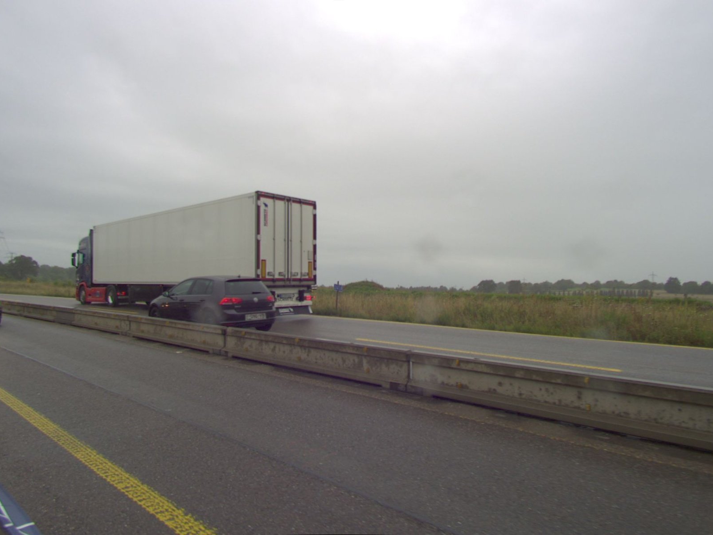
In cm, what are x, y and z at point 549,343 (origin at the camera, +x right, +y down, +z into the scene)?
(412, 157, 968)

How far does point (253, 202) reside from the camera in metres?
13.8

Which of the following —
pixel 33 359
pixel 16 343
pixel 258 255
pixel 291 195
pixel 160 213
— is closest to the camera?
pixel 33 359

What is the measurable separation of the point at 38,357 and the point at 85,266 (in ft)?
56.3

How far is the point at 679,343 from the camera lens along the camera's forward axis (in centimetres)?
1052

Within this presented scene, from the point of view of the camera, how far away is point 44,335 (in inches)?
437

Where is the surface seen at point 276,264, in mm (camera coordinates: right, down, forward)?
(-2353, -89, 13040)

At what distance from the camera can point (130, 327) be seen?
10586 mm

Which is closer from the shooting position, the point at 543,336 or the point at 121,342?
the point at 121,342

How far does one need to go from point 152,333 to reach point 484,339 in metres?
7.50

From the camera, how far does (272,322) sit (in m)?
8.80

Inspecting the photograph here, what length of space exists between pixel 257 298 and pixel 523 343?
18.8 ft

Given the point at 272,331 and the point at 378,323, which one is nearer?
the point at 272,331

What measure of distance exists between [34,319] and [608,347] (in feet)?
56.6

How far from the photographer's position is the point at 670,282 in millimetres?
1926

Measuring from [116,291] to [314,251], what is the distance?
1235 centimetres

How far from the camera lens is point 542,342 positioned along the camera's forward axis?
380 inches

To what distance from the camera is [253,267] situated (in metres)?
13.8

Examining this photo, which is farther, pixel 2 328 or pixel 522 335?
pixel 2 328

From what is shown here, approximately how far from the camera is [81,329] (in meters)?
12.4

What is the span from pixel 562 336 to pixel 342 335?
5981mm

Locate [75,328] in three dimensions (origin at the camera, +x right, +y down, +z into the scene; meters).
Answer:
(-8.08, 1.70, 12.51)

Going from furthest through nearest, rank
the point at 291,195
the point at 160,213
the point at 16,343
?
the point at 160,213, the point at 291,195, the point at 16,343
